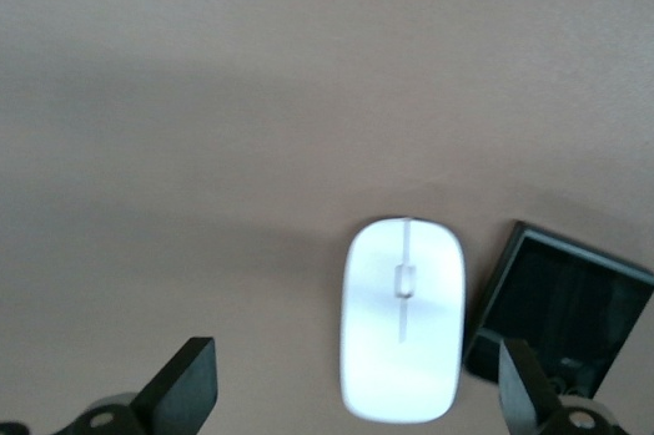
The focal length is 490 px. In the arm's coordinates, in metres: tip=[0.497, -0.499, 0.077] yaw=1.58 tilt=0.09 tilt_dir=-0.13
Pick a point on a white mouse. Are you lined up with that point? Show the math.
White mouse: pixel (405, 264)
Going straight down, the gripper lands at: (367, 293)
Offset right in the image ≈ 0.017 m
Offset up in the image ≈ 0.014 m
Image right, in the arm's axes = (cos(yaw), sin(yaw)) = (cos(1.58), sin(1.58)) = (-0.009, 1.000)
Image up, in the arm's axes = (-sin(yaw), cos(yaw)) = (-1.000, -0.009)
Move = offset right × image right + offset up × image up = 0.017 × (-0.009, 1.000) + 0.014 × (-1.000, -0.009) = (-0.014, 0.017) m
Goal = tip + move = (0.497, -0.499) + (-0.014, 0.017) = (0.483, -0.482) m
Length of the move = √((-0.014)² + 0.017²) = 0.022 m
Lined up (within 0.02 m)? 0.022 ≥ 0.02, so no
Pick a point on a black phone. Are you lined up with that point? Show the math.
Black phone: pixel (563, 296)
Going straight down, the gripper lands at: (367, 293)
Offset right in the image ≈ 0.095 m
Offset up in the image ≈ -0.008 m
Image right, in the arm's axes = (cos(yaw), sin(yaw)) = (cos(1.58), sin(1.58)) = (-0.009, 1.000)
Image up, in the arm's axes = (-sin(yaw), cos(yaw)) = (-1.000, -0.009)
Move = offset right × image right + offset up × image up = 0.095 × (-0.009, 1.000) + (-0.008) × (-1.000, -0.009) = (0.007, 0.095) m
Goal = tip + move = (0.497, -0.499) + (0.007, 0.095) = (0.504, -0.404) m
Length of the move = √(0.007² + 0.095²) = 0.095 m
Lined up (within 0.02 m)? 0.095 ≥ 0.02, so no
